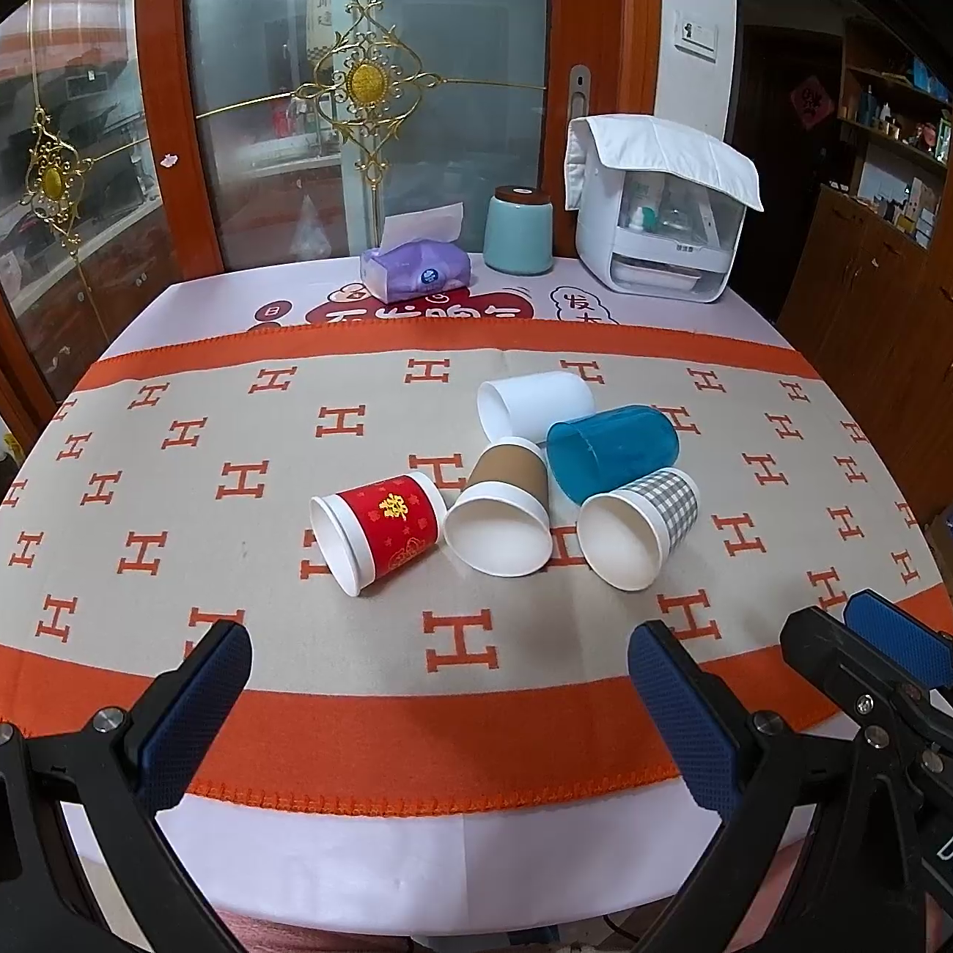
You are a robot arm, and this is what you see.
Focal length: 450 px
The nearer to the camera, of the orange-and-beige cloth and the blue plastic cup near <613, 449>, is the blue plastic cup.
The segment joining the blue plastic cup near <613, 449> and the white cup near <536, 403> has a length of 7.6cm.
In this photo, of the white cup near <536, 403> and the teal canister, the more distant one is the teal canister.
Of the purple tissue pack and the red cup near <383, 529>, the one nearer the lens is the red cup.
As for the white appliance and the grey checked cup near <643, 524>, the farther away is the white appliance.
